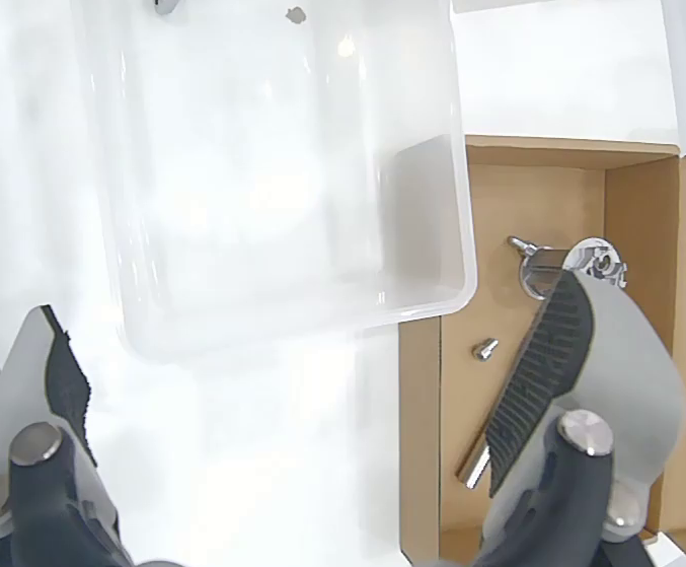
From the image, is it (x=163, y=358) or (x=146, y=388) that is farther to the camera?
(x=146, y=388)

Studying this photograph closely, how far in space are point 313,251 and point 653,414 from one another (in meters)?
0.286

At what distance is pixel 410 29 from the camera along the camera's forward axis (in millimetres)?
278

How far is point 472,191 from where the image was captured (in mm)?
389

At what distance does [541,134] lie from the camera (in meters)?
0.409

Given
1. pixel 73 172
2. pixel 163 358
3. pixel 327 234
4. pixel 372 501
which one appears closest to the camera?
pixel 163 358

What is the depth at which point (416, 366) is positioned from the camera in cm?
35.5

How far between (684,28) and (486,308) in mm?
1128

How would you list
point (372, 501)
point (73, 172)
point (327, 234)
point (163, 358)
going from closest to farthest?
point (163, 358) → point (73, 172) → point (327, 234) → point (372, 501)

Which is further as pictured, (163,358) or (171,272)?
(171,272)

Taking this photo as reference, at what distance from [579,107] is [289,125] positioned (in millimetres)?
263

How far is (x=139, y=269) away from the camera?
315 mm

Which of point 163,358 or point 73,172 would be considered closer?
point 163,358

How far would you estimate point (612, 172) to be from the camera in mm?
415

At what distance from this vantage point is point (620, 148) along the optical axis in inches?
13.88

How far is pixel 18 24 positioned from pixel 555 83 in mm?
406

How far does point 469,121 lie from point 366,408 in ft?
0.793

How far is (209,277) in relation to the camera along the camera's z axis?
332 millimetres

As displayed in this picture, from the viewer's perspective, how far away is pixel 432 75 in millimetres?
270

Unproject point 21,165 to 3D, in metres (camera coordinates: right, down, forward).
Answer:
(-0.202, -0.071, 0.286)

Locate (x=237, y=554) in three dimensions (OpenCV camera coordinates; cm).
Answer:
(-8.0, 20.2, 36.9)

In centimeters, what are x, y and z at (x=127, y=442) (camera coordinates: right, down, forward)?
(-14.8, 11.0, 33.0)

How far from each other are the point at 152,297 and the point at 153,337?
0.059m
